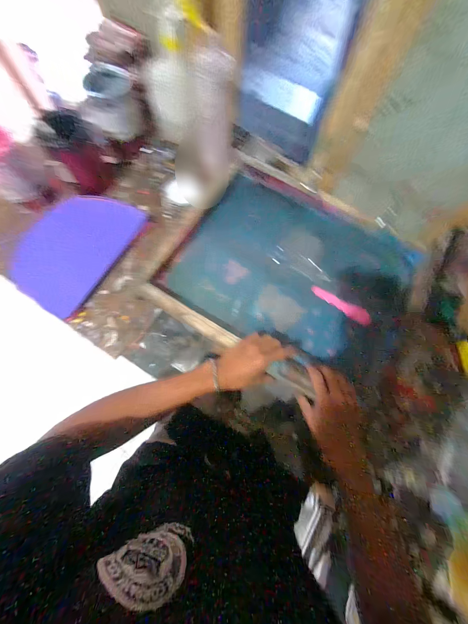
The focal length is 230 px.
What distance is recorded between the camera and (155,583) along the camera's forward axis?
0.567ft

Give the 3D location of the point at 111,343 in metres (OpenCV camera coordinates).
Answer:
(-0.257, 0.067, 0.483)

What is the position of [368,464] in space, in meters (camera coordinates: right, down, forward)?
(0.262, 0.296, 0.446)

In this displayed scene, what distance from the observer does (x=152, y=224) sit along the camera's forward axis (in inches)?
21.33

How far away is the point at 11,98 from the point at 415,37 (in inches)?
68.05

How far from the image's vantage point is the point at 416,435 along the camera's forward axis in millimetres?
455

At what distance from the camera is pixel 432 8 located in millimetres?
387

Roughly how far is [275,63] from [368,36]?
6.680 feet

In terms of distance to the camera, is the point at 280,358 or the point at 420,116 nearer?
the point at 280,358

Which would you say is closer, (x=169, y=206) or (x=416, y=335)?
(x=416, y=335)

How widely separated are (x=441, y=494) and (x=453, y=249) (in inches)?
21.53

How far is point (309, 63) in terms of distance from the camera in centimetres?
181.6

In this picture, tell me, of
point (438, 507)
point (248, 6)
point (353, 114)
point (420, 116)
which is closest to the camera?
point (438, 507)

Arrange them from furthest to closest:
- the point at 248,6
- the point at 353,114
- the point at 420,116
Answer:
the point at 248,6, the point at 353,114, the point at 420,116

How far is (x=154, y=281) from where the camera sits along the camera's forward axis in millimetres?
501

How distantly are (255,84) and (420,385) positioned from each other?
2510mm

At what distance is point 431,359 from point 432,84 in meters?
0.540

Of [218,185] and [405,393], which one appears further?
[218,185]

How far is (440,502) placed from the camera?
420 mm

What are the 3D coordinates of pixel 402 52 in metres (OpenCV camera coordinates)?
(0.323, -0.498, 0.439)

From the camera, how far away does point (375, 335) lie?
0.500 metres

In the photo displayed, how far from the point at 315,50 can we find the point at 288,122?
1.529m

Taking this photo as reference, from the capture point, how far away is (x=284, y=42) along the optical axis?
1.782 metres
